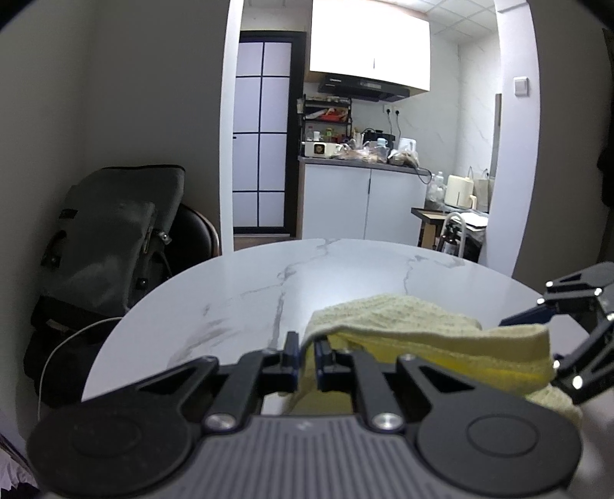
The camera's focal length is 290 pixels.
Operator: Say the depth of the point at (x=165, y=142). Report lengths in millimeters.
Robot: Its depth is about 674 millimeters.
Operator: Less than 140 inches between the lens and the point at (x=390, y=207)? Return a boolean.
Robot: True
